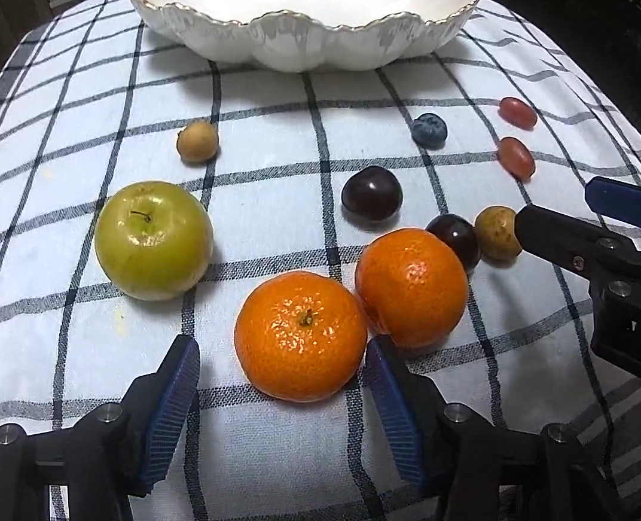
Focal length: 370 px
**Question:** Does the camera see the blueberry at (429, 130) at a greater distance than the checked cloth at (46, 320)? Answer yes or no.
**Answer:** Yes

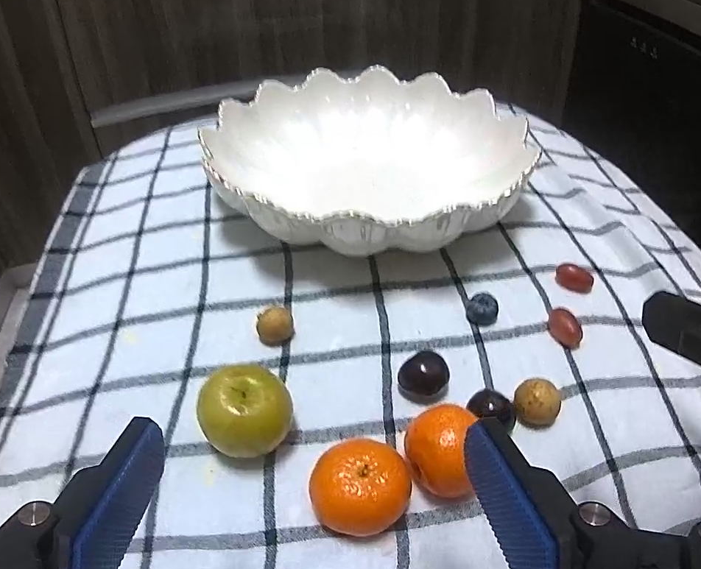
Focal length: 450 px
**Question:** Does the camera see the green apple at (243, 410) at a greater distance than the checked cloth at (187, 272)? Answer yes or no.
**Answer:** No

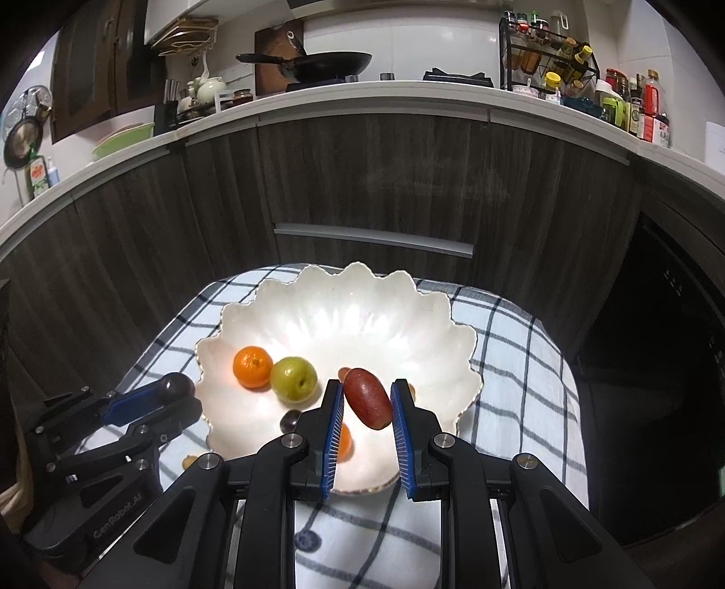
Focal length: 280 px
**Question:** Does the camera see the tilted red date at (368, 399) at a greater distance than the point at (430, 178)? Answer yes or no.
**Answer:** No

